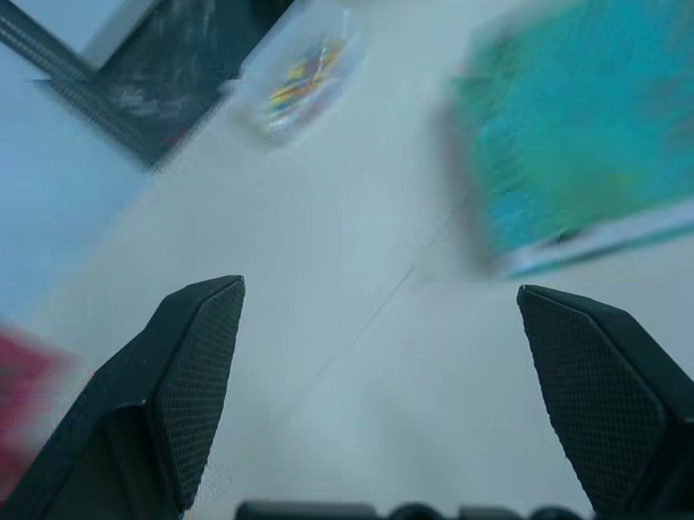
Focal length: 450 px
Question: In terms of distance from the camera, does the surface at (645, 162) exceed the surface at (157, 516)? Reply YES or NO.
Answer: YES

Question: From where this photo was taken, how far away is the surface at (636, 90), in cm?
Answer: Close to 23.8 cm.

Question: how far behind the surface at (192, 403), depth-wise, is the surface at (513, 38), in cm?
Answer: I'd say 23.1 cm.

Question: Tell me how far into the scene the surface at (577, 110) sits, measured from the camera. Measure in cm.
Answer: 25.1 cm, roughly.

